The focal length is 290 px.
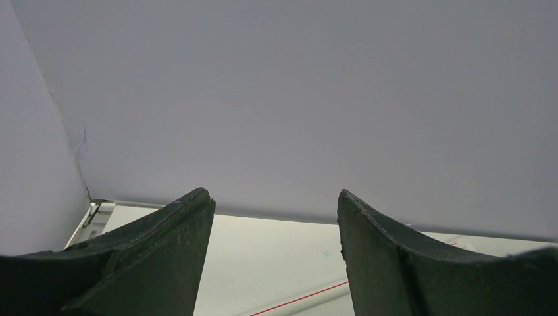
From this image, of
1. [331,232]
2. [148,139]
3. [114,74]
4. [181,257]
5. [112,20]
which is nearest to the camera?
[181,257]

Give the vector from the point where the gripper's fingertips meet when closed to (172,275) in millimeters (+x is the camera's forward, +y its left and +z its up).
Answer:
(-52, 33, -23)

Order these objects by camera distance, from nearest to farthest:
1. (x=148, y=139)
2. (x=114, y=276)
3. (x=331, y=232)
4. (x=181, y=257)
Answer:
(x=114, y=276) → (x=181, y=257) → (x=148, y=139) → (x=331, y=232)

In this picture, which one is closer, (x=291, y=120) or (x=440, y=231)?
(x=291, y=120)

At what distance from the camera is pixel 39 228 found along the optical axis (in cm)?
44.0

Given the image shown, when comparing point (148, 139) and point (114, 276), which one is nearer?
point (114, 276)

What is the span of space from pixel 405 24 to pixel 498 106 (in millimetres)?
235

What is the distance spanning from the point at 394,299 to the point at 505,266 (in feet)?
0.119

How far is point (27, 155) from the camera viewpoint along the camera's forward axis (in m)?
0.396

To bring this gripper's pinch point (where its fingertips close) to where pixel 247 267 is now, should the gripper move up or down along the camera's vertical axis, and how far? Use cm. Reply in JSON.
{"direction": "down", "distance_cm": 18.2}

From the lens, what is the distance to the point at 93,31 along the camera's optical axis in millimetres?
370

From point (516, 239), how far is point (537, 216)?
0.086 m

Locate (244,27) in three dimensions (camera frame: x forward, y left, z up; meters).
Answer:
(0.374, 0.051, 0.175)

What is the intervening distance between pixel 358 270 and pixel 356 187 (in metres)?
0.502

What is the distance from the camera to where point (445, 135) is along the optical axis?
50.7cm

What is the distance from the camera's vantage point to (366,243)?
0.092m

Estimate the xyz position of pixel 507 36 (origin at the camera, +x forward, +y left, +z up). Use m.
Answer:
(0.393, -0.312, 0.174)

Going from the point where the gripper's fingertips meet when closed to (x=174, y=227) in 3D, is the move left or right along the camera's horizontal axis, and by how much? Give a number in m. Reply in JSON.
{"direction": "left", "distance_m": 0.033}

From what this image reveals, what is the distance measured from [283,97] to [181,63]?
156 mm

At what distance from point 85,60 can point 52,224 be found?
0.282 meters

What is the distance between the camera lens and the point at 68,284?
5.3 cm

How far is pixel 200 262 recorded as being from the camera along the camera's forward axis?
127 millimetres

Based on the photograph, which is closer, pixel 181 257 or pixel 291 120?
pixel 181 257

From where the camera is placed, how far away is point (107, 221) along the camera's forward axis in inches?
22.00

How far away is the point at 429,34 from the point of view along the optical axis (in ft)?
1.271

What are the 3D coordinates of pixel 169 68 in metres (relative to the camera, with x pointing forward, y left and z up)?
(0.407, 0.163, 0.133)

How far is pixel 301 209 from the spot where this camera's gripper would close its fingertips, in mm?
489
